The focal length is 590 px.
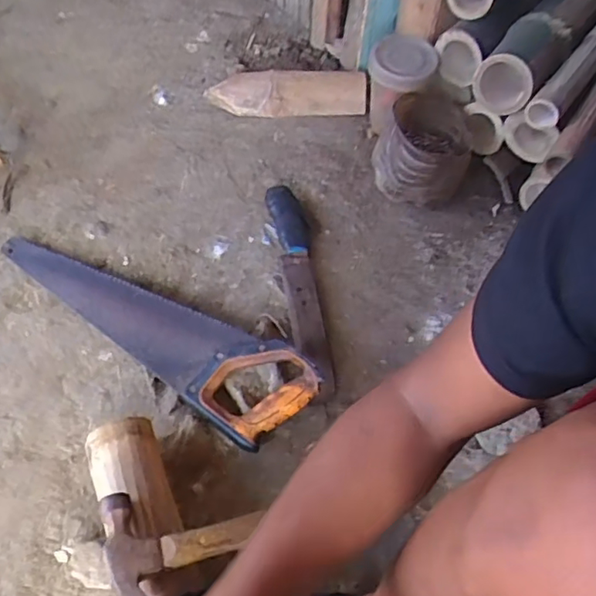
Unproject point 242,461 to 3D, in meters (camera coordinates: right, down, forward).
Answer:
(-0.069, 0.201, 0.723)

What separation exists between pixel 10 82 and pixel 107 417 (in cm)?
74.7

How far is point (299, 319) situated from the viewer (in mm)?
823

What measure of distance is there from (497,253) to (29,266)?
2.321ft

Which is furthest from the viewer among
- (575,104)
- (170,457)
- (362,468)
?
(575,104)

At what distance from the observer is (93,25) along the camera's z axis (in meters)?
1.228

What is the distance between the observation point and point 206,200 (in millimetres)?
961

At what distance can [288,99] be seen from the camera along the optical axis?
1046 millimetres

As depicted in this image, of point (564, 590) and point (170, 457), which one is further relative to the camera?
point (170, 457)

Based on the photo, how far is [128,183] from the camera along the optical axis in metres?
0.978

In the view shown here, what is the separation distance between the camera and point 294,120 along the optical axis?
1.060m

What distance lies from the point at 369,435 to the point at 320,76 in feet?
2.689

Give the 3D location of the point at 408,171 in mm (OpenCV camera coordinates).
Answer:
(166, -191, 887)

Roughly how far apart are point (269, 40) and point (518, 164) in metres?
0.584

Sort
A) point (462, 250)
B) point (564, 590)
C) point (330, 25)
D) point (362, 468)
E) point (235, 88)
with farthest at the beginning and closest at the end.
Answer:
point (330, 25) > point (235, 88) > point (462, 250) > point (362, 468) > point (564, 590)

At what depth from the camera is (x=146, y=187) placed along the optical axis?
0.970 m

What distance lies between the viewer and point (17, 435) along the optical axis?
0.737 m

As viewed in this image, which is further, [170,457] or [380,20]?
[380,20]

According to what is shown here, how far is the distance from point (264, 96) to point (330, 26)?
27.2 centimetres

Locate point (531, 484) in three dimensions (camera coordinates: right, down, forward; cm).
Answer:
(9.6, 7.7, 24.2)

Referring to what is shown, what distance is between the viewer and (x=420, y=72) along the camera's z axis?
91.9 centimetres

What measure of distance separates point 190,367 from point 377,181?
0.443 meters

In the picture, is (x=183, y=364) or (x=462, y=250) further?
(x=462, y=250)
